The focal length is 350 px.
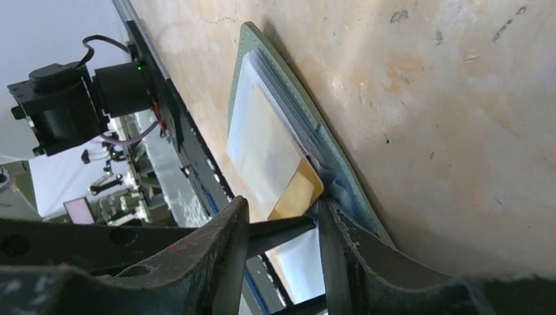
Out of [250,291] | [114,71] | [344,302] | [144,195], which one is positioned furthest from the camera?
[144,195]

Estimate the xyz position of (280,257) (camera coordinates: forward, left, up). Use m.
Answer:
(0.228, -0.002, -0.065)

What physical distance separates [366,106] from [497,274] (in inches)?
2.30

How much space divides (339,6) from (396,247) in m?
0.082

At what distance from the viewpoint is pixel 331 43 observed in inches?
4.53

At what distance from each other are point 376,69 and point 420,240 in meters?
0.054

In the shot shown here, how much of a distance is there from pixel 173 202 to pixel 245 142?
617 mm

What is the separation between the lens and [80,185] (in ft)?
11.641

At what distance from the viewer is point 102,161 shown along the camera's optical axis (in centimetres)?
354.2

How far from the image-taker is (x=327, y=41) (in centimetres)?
11.7

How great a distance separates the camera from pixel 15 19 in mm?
613

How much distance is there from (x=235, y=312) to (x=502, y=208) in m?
0.081

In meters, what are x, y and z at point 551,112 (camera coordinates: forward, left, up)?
(0.063, -0.051, 0.008)

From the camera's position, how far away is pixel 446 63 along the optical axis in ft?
0.259

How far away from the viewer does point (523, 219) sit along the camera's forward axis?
0.075m

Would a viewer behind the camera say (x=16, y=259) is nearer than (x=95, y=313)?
No

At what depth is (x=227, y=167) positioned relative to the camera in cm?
29.4

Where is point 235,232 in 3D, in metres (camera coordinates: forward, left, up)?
(0.109, 0.013, -0.023)

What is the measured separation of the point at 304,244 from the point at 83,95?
33.3 cm

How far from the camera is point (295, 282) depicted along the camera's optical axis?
0.717 ft

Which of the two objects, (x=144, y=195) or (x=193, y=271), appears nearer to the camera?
(x=193, y=271)

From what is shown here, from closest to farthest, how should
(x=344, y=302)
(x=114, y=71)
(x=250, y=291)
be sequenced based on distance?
1. (x=344, y=302)
2. (x=250, y=291)
3. (x=114, y=71)

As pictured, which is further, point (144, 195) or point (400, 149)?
point (144, 195)
